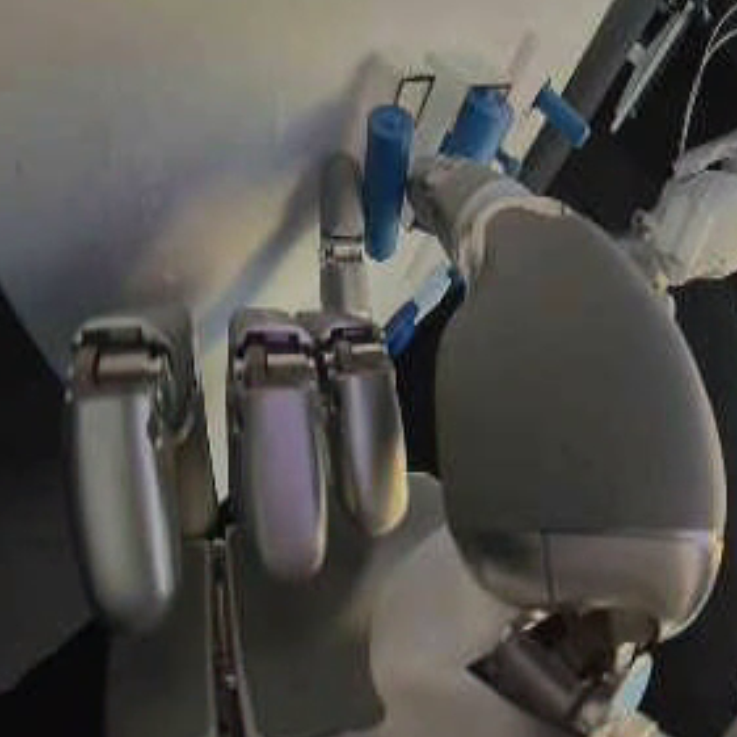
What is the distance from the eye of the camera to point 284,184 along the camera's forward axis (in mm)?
110

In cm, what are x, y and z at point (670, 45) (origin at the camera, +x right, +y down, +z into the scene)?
(122.2, -98.5, 81.2)

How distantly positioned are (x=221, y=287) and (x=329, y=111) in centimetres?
6.3

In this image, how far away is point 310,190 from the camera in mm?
122

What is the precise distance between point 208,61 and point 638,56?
166.1cm

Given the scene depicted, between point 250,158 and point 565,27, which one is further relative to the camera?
point 565,27

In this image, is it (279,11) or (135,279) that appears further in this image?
(135,279)

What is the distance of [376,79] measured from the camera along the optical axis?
10.1cm

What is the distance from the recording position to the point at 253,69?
0.072 metres

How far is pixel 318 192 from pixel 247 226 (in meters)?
0.031

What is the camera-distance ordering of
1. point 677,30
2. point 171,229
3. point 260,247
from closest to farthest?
point 171,229 → point 260,247 → point 677,30

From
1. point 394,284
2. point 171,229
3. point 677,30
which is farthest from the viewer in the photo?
point 677,30

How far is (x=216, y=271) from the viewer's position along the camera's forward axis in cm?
11.5

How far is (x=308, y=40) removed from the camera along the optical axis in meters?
0.075

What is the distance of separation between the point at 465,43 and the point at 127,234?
138 millimetres

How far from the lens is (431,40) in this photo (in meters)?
0.103

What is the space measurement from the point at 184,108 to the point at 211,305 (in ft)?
0.220

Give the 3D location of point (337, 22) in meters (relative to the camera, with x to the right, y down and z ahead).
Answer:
(-0.011, -0.075, 0.076)

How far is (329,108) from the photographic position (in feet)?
0.324

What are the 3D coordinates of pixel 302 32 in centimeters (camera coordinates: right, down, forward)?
(-1.9, -6.8, 7.3)

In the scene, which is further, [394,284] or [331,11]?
[394,284]

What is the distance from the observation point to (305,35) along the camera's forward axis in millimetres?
74

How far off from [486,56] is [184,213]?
0.143 m
